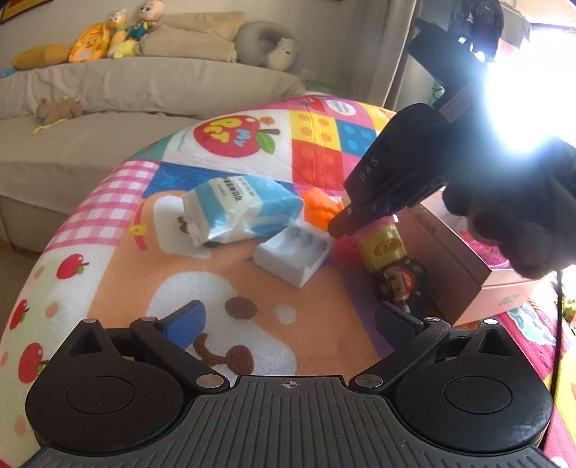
which nearer the spot at pixel (x=491, y=327) vs the spot at pixel (x=417, y=310) - The spot at pixel (x=491, y=327)
the spot at pixel (x=263, y=40) camera depth - 101.4 centimetres
the spot at pixel (x=98, y=408) distance from viewpoint - 3.9 centimetres
d(the spot at pixel (x=491, y=327), the spot at pixel (x=263, y=40)) - 135.8 centimetres
viewer distance to the spot at pixel (x=229, y=265) - 21.9 centimetres
range the spot at pixel (x=417, y=310) to the spot at pixel (x=124, y=45) - 148.1 centimetres
